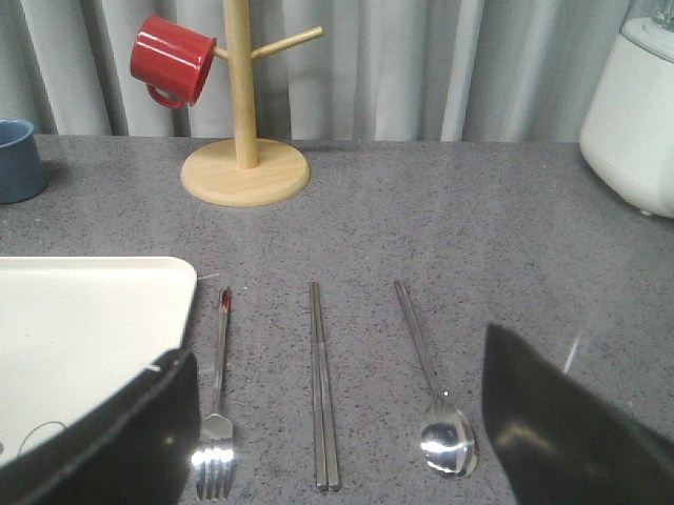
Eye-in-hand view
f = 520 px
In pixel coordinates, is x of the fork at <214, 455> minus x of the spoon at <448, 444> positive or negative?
negative
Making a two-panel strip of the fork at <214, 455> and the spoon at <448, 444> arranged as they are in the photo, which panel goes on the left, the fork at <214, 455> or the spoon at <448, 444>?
the fork
